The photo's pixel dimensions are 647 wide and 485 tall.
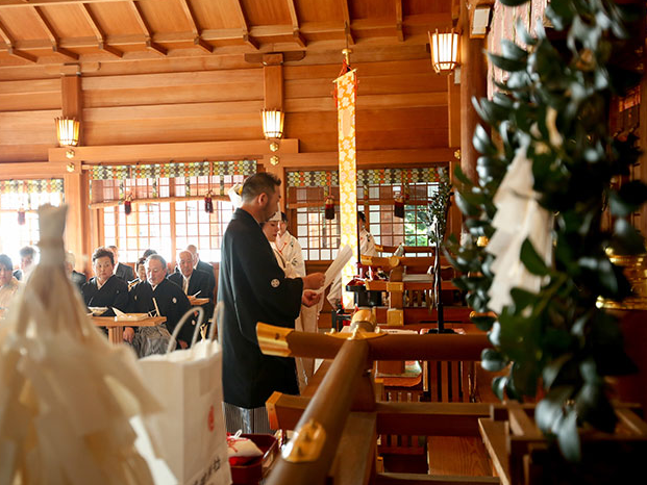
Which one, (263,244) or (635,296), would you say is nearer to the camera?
(635,296)

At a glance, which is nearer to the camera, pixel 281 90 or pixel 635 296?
pixel 635 296

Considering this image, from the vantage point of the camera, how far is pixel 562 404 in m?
0.74

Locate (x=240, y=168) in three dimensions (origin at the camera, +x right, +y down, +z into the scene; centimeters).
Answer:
(-137, -122, 960)

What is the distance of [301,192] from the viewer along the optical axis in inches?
378

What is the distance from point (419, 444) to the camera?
3.29 metres

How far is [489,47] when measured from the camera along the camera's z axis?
4.71 m

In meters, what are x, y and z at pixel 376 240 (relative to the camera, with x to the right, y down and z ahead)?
(0.86, -0.03, 9.56)

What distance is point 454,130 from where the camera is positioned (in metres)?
8.97

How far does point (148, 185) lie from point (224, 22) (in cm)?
303

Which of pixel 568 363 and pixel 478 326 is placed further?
pixel 478 326

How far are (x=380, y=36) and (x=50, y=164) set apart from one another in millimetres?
5876

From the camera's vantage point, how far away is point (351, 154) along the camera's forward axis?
5725 mm

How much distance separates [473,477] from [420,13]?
26.6 feet

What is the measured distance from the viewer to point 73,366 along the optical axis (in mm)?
647

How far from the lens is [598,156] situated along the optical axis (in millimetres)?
694

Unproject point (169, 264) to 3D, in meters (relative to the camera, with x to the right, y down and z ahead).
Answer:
(-2.65, 0.38, 10.01)

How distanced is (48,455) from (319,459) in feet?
1.07

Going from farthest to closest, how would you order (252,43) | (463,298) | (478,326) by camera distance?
(252,43) → (463,298) → (478,326)

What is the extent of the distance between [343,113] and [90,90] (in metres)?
5.97

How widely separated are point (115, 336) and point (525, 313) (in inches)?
210

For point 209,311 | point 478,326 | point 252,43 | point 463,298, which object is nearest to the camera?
point 478,326

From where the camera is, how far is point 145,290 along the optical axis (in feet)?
20.7
